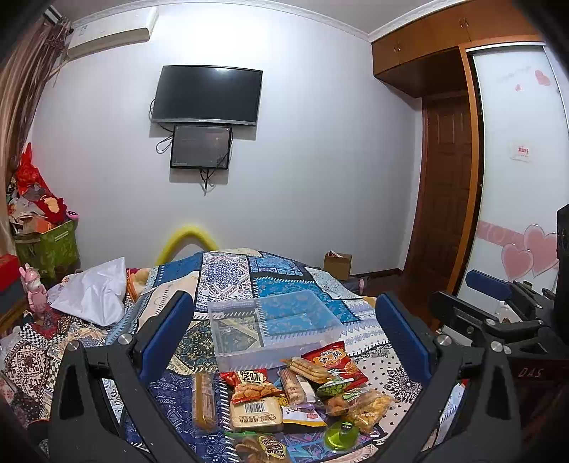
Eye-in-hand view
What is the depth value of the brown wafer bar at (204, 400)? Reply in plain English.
I'd estimate 0.8 ft.
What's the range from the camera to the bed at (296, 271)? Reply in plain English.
Estimated at 2.6 ft.
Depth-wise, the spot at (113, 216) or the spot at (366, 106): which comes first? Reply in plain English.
It looks like the spot at (113, 216) is nearer.
